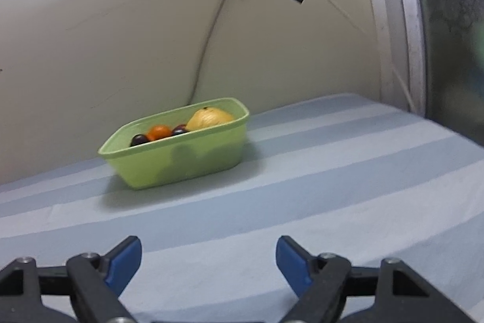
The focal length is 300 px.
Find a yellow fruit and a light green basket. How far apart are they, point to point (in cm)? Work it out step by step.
Yellow fruit: pixel (208, 116), depth ≈ 30.9 cm
Light green basket: pixel (215, 148), depth ≈ 29.8 cm
Difference across the image ≈ 3.5 cm
Depth difference = 30.9 - 29.8 = 1.1 cm
Straight-line distance = sqrt(difference across the image^2 + depth difference^2) = sqrt(3.5^2 + 1.1^2) = 3.7 cm
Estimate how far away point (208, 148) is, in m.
0.296
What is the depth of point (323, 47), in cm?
46.5
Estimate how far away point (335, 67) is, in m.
0.483
